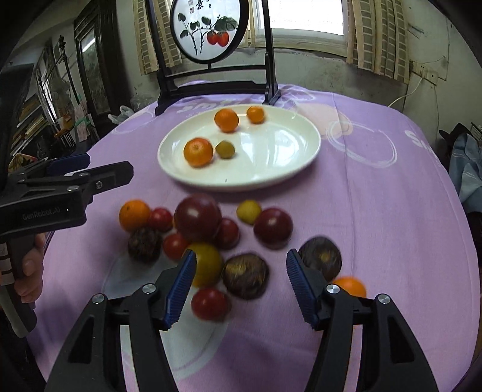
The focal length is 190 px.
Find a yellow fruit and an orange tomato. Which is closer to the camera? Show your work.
Yellow fruit: at (248, 210), depth ~ 19.3 cm
Orange tomato: at (198, 150), depth ~ 24.6 cm
Depths: 19.3 < 24.6
Closer: yellow fruit
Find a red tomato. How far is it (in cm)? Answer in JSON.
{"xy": [210, 304], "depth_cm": 13.0}
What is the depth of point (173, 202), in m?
0.234
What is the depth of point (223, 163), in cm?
26.7
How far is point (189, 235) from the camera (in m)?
0.147
